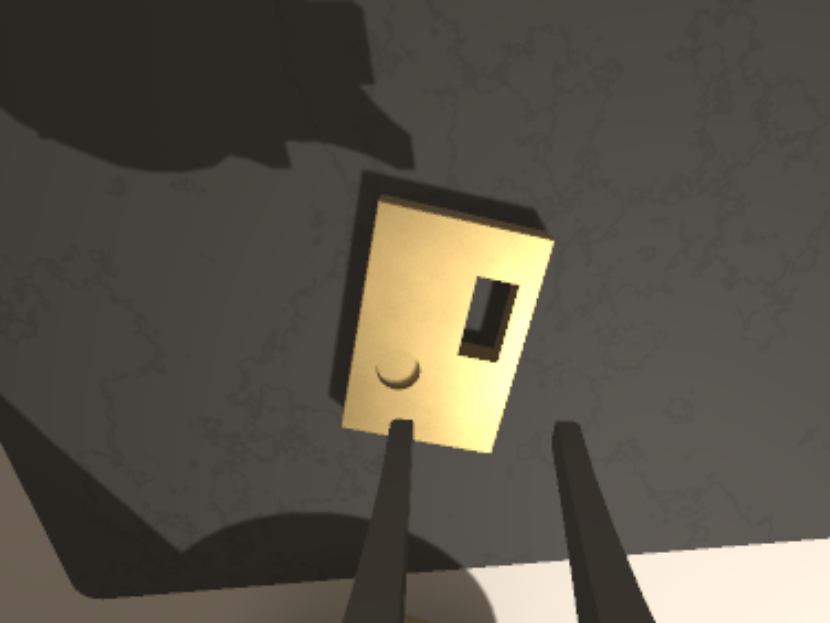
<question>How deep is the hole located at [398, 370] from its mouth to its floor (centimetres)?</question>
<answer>0.4 cm</answer>
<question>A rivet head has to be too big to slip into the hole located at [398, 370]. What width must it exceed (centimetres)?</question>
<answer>1.7 cm</answer>
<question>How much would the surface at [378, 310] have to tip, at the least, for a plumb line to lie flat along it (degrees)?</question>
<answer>90 degrees</answer>
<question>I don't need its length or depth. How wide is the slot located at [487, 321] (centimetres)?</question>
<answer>1.6 cm</answer>
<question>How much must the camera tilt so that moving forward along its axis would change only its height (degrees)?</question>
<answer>19 degrees</answer>
